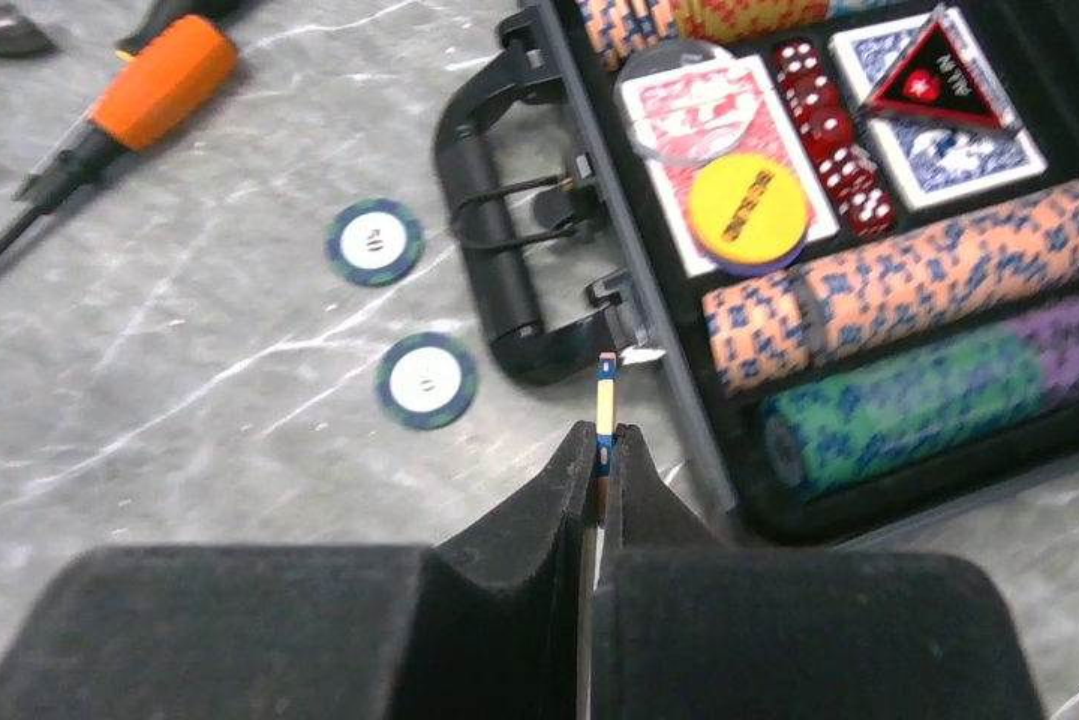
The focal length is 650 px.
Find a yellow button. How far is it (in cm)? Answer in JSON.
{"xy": [745, 203], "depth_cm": 25.6}
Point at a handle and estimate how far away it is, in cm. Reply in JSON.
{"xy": [538, 356], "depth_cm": 24.6}
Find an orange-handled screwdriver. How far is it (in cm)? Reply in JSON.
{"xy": [177, 74], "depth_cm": 27.3}
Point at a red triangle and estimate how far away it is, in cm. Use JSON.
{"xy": [926, 89], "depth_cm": 27.8}
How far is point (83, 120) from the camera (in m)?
0.285
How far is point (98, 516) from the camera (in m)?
0.243
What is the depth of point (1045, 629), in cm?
25.3
